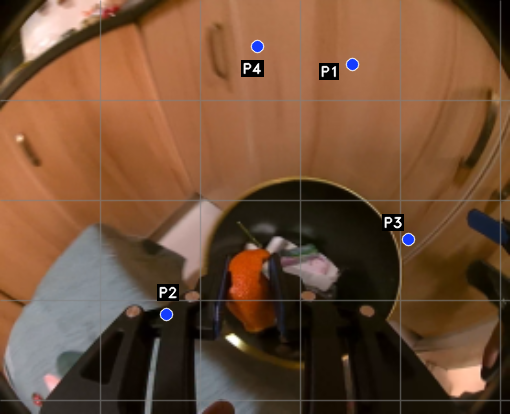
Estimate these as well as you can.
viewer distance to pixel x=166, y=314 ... 6.3cm
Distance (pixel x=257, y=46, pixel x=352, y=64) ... 13.2cm
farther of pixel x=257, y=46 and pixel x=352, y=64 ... Pixel x=257, y=46
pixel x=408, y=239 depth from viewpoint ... 24.5cm
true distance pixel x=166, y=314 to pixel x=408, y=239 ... 34.6cm
